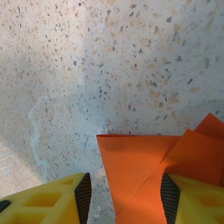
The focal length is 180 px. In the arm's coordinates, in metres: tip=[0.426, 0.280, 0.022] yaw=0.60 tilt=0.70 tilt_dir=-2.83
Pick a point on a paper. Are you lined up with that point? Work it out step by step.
Paper: at (161, 163)
Where the gripper would land, going straight down: (139, 172)
Offset right in the picture ≈ 0.013 m
Offset up in the picture ≈ 0.010 m
Picture right, in the arm's axes = (cos(yaw), sin(yaw)) = (cos(0.60), sin(0.60)) = (0.825, 0.565)
Picture up, in the arm's axes = (-sin(yaw), cos(yaw)) = (-0.565, 0.825)
Move = offset right * picture right + offset up * picture up = 0.013 * (0.825, 0.565) + 0.010 * (-0.565, 0.825) = (0.005, 0.016) m
New position = tip + move = (0.426, 0.280) + (0.005, 0.016) = (0.431, 0.296) m
Distance to move = sqrt(0.005^2 + 0.016^2) = 0.017 m
Lined up (within 0.02 m)? 0.017 < 0.02, so yes
